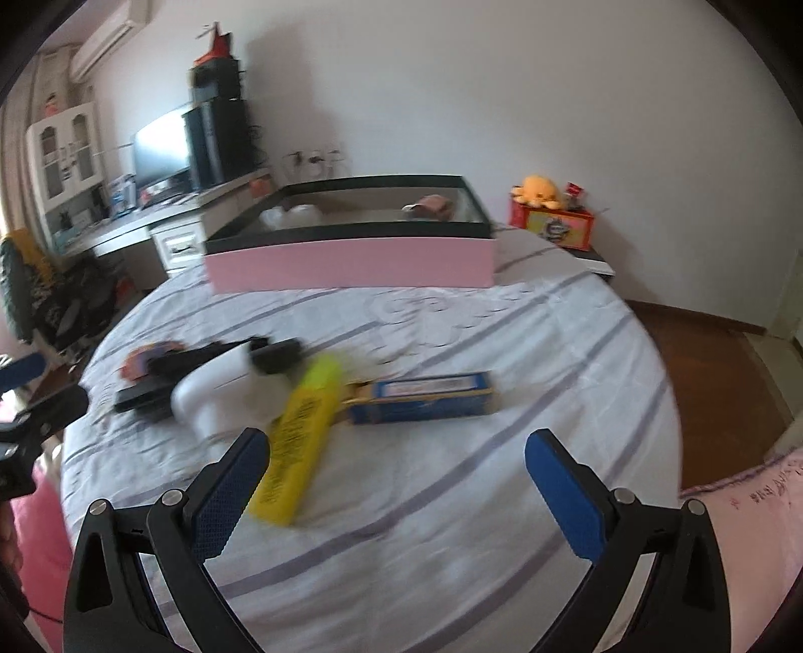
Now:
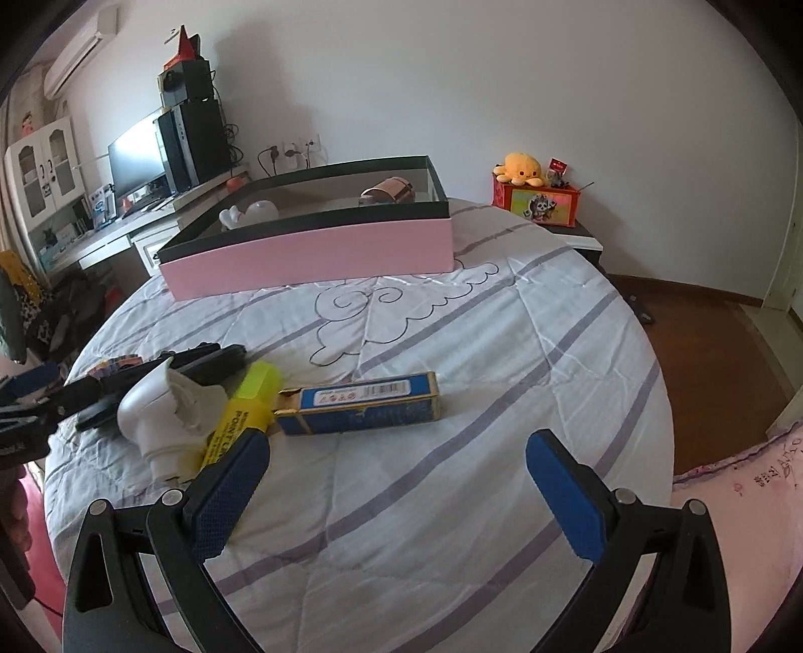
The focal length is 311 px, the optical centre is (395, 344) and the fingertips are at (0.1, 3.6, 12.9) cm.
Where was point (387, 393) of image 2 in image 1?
[453, 387]
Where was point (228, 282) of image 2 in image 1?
[273, 279]
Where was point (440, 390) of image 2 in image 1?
[495, 387]
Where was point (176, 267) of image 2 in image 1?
[220, 260]
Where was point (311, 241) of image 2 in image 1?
[358, 248]
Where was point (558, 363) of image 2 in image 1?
[587, 371]
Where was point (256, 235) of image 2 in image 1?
[304, 237]
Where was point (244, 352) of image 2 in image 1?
[301, 346]
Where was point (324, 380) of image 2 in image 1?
[386, 375]
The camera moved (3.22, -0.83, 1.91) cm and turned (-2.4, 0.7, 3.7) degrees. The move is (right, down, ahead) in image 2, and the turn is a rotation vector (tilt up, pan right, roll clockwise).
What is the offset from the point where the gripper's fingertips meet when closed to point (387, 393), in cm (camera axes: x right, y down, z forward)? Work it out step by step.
Same point in image 1: (453, 387)
Lens distortion: small
Without the rotation = (453, 387) rotated by (2.4, -0.7, -3.7) degrees = (451, 370)
Parallax in x = 451 - 387 = 64 px
Pixels from centre = 451 - 395 = 56 px
Depth = (focal length * move right - pixels from centre * move ahead) / parallax = (311 * 3.22 - 56 * 1.91) / 64 = (1001.42 - 106.96) / 64 = 894.46 / 64 = 14.0 cm
Right of the camera = (x - centre x) * depth / focal length = (387 - 395) * 14.0 / 311 = -0.4 cm
Down from the camera = (y - centre y) * depth / focal length = (393 - 344) * 14.0 / 311 = 2.2 cm
From the fingertips = (right, down, depth) - fingertips = (-0.4, 2.2, 14.0) - (0.1, 3.6, 12.9) = (-0.5, -1.4, 1.1) cm
Would closing now pinch that exact spot? maybe
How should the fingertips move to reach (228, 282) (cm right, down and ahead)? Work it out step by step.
Same point in image 1: (273, 279)
Lens distortion: too large to triangulate
Depth by eye ~ 25.0 cm
Right of the camera ~ -15.2 cm
Down from the camera ~ -5.7 cm
From the fingertips = (right, down, depth) - fingertips = (-15.2, -5.7, 25.0) - (0.1, 3.6, 12.9) = (-15.3, -9.3, 12.1) cm
Would closing now pinch that exact spot? no
